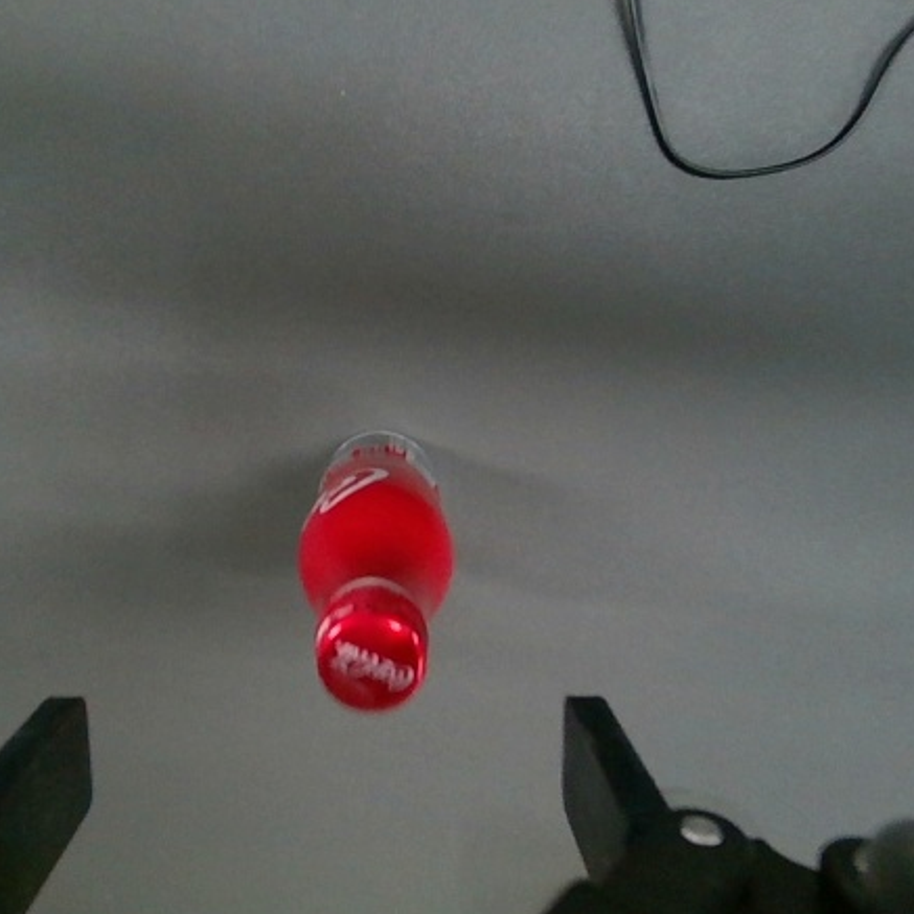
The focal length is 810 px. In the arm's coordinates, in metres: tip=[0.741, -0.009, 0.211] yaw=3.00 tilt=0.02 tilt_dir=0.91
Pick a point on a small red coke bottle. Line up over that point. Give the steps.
Small red coke bottle: pixel (379, 555)
Where the gripper would land: (329, 634)
Offset right in the image ≈ 0.013 m
Offset up in the image ≈ 0.009 m
Image right, in the arm's axes = (cos(yaw), sin(yaw)) = (cos(3.00), sin(3.00)) = (-0.990, 0.141)
Image up, in the arm's axes = (-sin(yaw), cos(yaw)) = (-0.141, -0.990)
Move = offset right × image right + offset up × image up = 0.013 × (-0.990, 0.141) + 0.009 × (-0.141, -0.990) = (-0.014, -0.007) m
Target = tip + move = (0.741, -0.009) + (-0.014, -0.007) = (0.727, -0.016) m
Distance to move = √((-0.014)² + (-0.007)²) = 0.016 m
Already lined up (within 0.02 m)? 0.016 < 0.02, so yes
